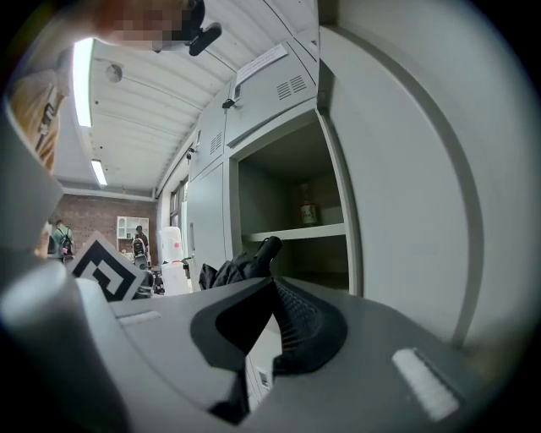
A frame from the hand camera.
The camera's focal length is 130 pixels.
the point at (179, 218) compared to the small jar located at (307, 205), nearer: the small jar located at (307, 205)
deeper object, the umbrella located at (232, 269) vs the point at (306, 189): the point at (306, 189)
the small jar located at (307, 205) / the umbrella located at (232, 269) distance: 41 centimeters
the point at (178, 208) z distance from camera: 285 centimeters
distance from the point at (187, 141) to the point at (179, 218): 188 centimeters
